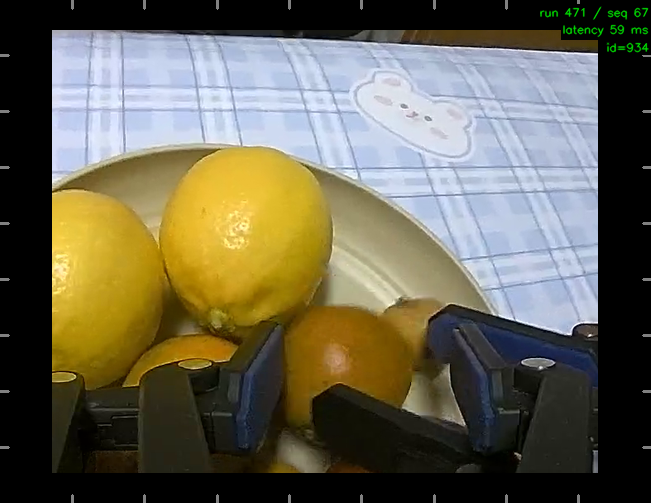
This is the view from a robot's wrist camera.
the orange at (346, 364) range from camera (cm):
16.8
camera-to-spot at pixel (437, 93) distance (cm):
31.5
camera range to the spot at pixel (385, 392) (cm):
16.8
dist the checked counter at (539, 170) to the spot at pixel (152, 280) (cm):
21.6
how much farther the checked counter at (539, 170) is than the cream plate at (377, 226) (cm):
7.7
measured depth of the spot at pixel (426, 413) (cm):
20.6
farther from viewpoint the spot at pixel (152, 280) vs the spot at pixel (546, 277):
spot at pixel (546, 277)
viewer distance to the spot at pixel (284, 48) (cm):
31.0
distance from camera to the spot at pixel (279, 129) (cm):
26.9
